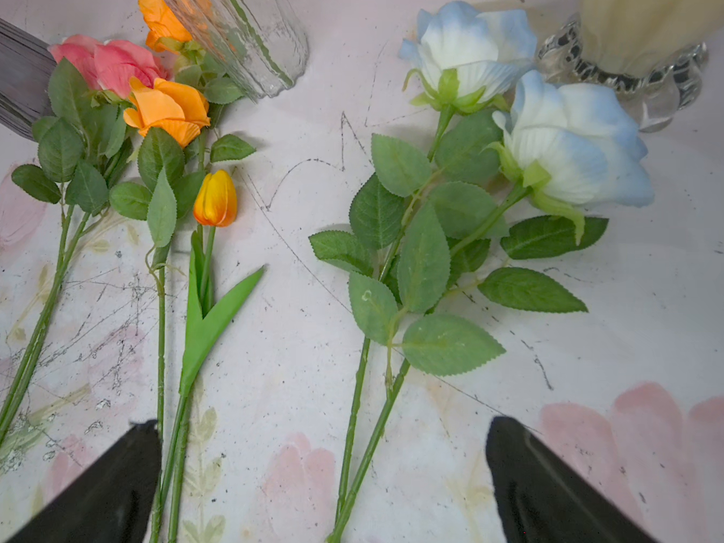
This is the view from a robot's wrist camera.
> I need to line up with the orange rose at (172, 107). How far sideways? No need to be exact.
Should be 13 cm to the left.
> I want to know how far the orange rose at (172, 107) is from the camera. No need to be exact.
Looks like 31 cm.
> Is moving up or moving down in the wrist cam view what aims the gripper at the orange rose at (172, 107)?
Needs to go up.
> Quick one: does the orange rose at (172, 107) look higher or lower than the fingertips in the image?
The orange rose at (172, 107) is higher in the image.
